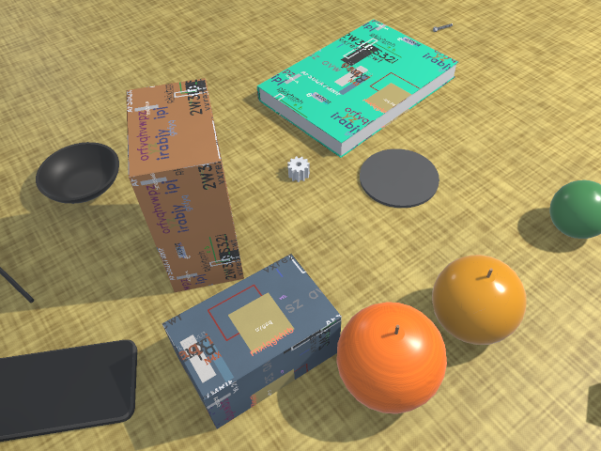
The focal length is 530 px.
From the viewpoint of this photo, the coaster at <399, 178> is 23 in away.
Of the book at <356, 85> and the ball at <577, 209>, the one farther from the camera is the book.
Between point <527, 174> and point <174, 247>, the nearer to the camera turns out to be point <174, 247>.
